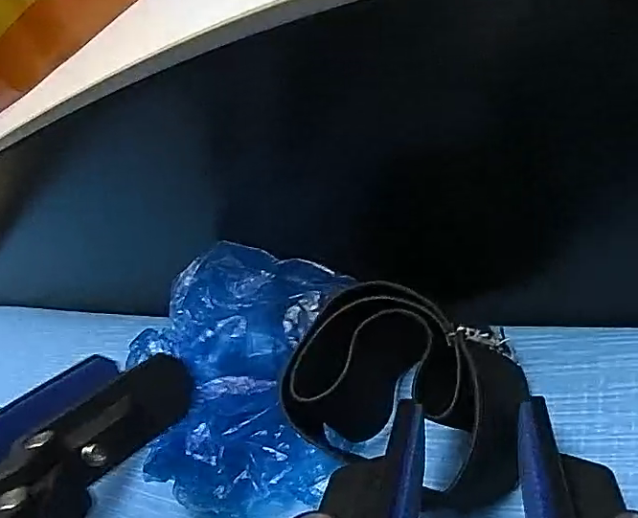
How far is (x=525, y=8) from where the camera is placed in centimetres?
8.5

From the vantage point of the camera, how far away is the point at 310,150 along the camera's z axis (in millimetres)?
133

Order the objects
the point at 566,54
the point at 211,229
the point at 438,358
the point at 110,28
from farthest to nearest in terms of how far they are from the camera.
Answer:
the point at 110,28, the point at 211,229, the point at 438,358, the point at 566,54

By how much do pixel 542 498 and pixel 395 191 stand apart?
75 millimetres

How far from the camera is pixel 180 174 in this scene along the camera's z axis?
16.1 centimetres

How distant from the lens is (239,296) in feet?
0.526

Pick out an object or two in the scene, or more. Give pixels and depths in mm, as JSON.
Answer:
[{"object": "black strap", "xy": [375, 366], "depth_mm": 137}]

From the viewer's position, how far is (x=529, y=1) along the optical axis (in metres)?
0.084

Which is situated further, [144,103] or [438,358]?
[144,103]

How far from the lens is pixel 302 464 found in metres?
0.148

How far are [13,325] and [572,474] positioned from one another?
0.340m

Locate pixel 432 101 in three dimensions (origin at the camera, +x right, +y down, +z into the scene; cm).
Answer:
(2.1, -3.0, 10.8)

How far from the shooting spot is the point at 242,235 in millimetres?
172

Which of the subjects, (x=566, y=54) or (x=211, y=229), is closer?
(x=566, y=54)

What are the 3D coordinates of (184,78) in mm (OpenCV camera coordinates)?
(-33, -42, 132)

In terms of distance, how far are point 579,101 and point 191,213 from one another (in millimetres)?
117

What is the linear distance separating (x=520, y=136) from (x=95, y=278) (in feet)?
0.656

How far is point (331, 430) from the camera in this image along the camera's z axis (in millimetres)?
133
